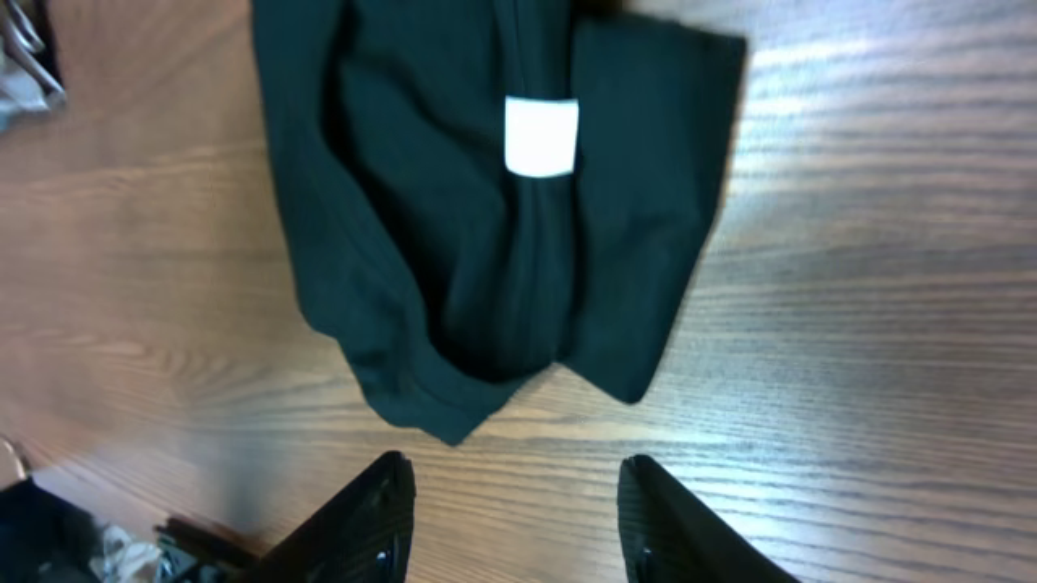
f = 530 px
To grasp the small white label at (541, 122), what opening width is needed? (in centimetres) 2.7 cm
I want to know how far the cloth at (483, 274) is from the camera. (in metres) 0.211 m
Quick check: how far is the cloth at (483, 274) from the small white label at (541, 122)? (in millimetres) 62 mm
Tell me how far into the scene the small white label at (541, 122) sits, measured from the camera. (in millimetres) 194 mm
